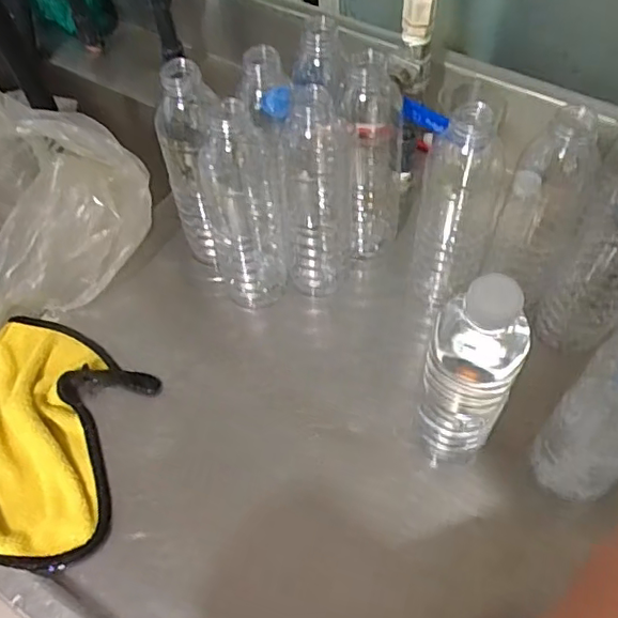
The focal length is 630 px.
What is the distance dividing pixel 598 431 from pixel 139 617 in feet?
1.128

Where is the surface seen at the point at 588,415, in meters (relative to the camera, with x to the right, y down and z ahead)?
(0.182, 0.069, 0.412)

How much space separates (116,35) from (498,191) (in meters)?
0.628

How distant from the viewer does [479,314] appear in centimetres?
35.3

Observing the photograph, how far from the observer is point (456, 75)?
637 millimetres

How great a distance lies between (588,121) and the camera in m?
0.435

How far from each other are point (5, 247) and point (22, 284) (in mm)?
37

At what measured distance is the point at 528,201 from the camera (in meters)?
0.494

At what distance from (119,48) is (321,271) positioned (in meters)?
0.505

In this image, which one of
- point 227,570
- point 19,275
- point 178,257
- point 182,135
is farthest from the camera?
point 178,257

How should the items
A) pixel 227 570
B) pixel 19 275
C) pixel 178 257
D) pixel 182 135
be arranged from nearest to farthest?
pixel 227 570
pixel 182 135
pixel 19 275
pixel 178 257

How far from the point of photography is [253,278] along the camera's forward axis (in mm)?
601

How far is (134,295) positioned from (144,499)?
0.672ft

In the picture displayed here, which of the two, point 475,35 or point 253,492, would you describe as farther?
point 475,35

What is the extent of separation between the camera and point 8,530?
0.491 meters

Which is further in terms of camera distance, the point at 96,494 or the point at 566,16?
the point at 566,16

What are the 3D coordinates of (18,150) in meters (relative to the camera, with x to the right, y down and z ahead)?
(-0.334, -0.183, 0.728)

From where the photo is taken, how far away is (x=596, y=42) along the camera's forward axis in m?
0.654

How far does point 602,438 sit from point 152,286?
16.67 inches

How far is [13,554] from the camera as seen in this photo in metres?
0.475

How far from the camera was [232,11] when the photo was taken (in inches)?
29.63

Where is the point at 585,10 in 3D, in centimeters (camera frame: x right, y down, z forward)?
(28.1, -30.4, 64.4)
